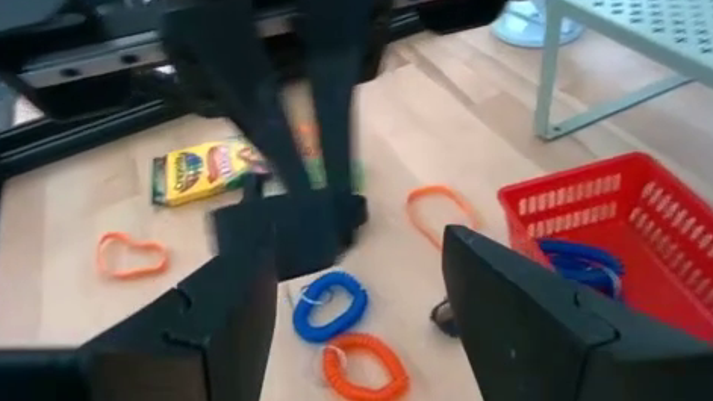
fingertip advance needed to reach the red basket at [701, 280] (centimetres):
16.6
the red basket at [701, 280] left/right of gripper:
right
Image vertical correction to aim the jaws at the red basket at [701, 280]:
down
